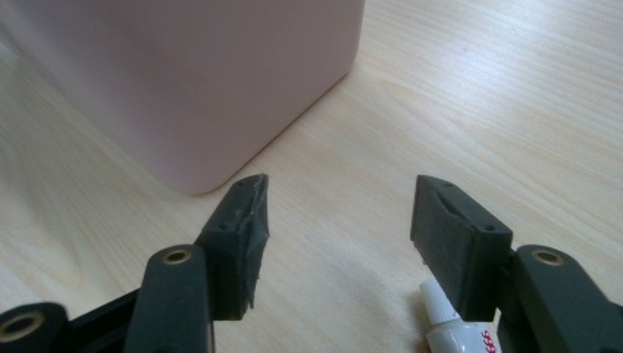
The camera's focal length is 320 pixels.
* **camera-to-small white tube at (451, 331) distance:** 0.117 m
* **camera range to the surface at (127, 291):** 0.143 m
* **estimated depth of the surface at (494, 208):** 0.160 m
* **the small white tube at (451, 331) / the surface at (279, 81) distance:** 0.128 m
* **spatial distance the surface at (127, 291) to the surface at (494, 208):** 0.180 m
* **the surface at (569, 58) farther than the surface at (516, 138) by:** 0.037 m
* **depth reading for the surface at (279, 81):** 0.154 m
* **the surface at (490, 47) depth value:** 0.226 m
